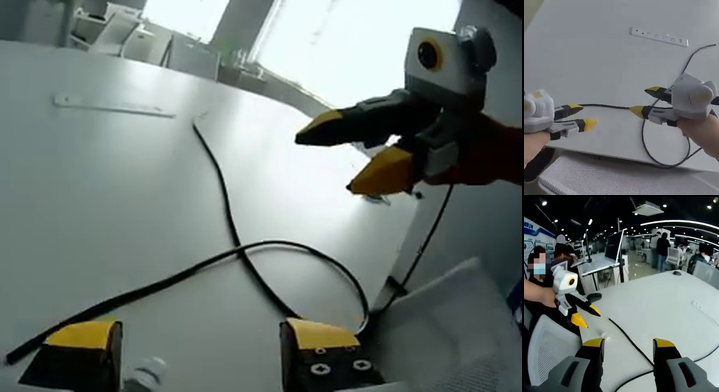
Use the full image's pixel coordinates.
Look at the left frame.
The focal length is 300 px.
i need the depth for the spot at (320, 61)
No need to be exact.
Answer:
approx. 265 centimeters
Compute the depth of the spot at (338, 288) in camera coordinates. No need to be exact.
Answer:
approx. 41 centimeters
What depth does the camera see the spot at (415, 310) at? No need to be exact.
Answer:
approx. 36 centimeters
Which is more close to camera, the spot at (256, 341) or the spot at (164, 71)?
Answer:
the spot at (256, 341)
Can you tell how far the spot at (361, 0) is from the camera? No need to be exact.
Answer:
approx. 231 centimeters
